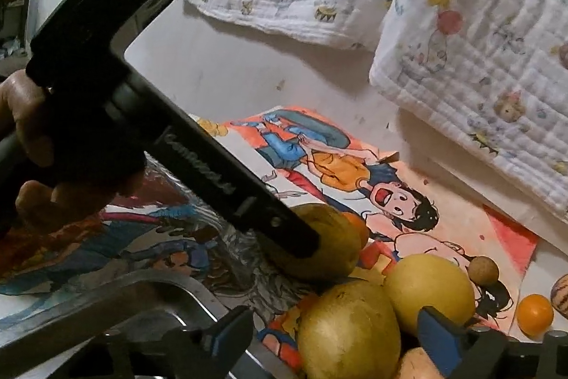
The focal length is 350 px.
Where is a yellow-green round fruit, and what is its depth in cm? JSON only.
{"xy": [349, 335], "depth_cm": 15.6}
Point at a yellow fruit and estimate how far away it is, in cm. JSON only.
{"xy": [335, 257], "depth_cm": 21.6}
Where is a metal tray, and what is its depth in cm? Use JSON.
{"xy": [148, 303], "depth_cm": 17.9}
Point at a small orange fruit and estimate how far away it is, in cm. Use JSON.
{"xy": [533, 314], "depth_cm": 25.0}
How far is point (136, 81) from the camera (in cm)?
11.2
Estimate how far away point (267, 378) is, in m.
0.16
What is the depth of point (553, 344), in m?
0.08
